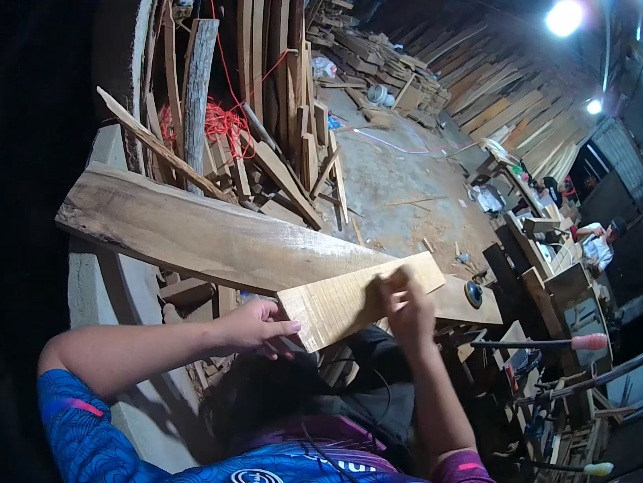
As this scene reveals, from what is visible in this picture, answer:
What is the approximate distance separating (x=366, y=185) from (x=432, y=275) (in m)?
1.368

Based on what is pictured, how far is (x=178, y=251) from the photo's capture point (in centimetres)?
33.0

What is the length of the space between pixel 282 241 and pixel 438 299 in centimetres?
41.3

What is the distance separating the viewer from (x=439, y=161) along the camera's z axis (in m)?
2.662

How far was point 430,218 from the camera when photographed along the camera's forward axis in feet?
6.402

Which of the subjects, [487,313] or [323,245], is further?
[487,313]

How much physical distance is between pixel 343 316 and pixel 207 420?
82.3cm

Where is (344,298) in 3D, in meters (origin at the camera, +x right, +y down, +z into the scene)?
(0.038, 0.098, 0.417)

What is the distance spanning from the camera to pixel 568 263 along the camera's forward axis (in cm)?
81.3

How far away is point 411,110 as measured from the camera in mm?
2933

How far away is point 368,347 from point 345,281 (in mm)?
440

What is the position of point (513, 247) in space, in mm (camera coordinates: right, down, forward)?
(756, 22, 764)

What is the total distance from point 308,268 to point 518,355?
2.219ft

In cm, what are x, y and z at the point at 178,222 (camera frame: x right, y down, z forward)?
(-23.3, -3.0, 35.5)

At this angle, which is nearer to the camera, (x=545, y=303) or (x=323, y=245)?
(x=323, y=245)

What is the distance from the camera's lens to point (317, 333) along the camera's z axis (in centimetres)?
35.3

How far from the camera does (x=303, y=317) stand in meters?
0.359

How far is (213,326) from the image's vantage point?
0.280 metres

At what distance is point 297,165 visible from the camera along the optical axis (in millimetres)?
1481

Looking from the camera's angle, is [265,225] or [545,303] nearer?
[265,225]

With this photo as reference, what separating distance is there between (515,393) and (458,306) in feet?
1.128
